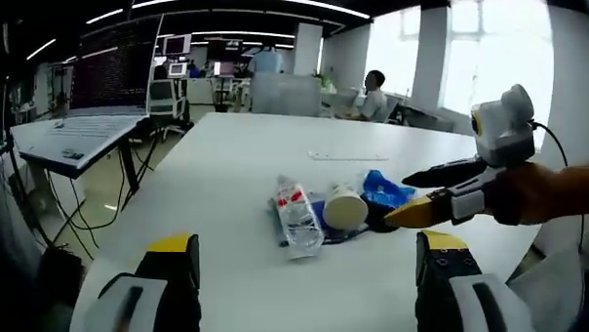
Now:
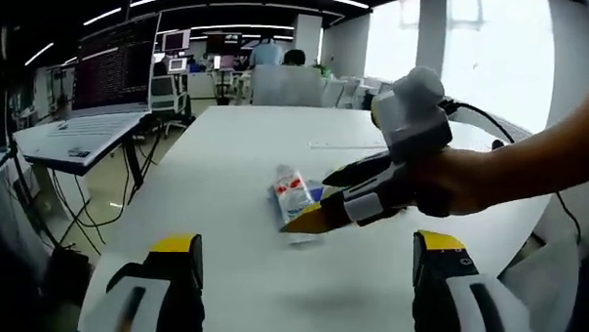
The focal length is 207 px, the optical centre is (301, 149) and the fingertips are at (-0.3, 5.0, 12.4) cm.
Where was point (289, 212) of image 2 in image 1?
[289, 226]
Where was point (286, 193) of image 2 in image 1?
[286, 207]
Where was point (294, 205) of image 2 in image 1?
[294, 219]
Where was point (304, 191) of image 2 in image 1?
[306, 205]
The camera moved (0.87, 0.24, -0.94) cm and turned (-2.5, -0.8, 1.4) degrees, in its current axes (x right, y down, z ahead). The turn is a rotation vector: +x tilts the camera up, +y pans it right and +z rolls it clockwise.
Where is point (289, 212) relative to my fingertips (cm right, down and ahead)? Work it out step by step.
Match in image 1: (289, 226)
Lens distortion: small
Without the rotation = (289, 226) rotated by (2.5, 0.8, -1.4) degrees = (294, 216)
Disparity in x = 294 − 289 = 5 px, too small to triangulate
Depth ≈ 32.3 cm
Right of the camera ≈ -2.0 cm
Down from the camera ≈ 10.1 cm
From the fingertips = (right, down, depth) − fingertips = (-2.0, 10.1, 32.3) − (-0.3, 5.0, 12.4) = (-1.7, 5.1, 19.9) cm
Between the fingers? no
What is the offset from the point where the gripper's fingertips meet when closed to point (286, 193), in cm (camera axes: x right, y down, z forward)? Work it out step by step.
Match in image 1: (286, 207)
Lens distortion: small
Without the rotation = (286, 207) rotated by (2.5, 0.8, -1.4) degrees = (290, 198)
Disparity in y = 198 − 193 = 5 px, too small to triangulate
Depth ≈ 33.3 cm
Right of the camera ≈ -2.5 cm
Down from the camera ≈ 7.3 cm
From the fingertips = (right, down, depth) − fingertips = (-2.5, 7.3, 33.3) − (-0.3, 5.0, 12.4) = (-2.2, 2.3, 20.9) cm
Between the fingers? no
